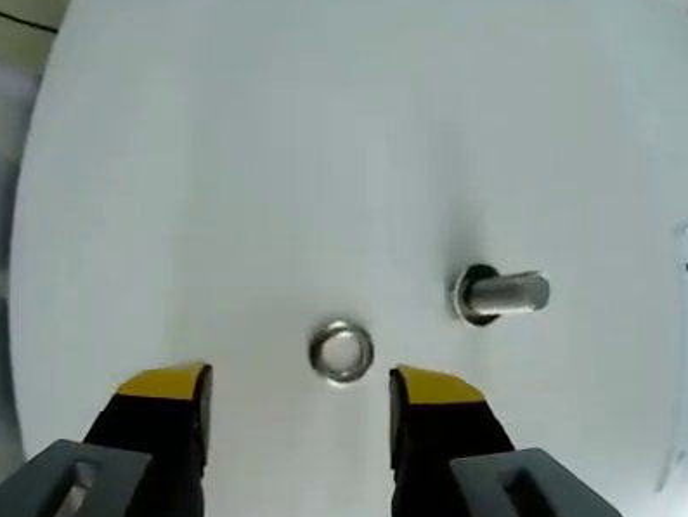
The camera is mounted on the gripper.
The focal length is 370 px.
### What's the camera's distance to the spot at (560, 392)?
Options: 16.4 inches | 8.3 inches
8.3 inches

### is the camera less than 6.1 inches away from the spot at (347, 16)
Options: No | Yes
No

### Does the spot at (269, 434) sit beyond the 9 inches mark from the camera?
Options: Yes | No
No

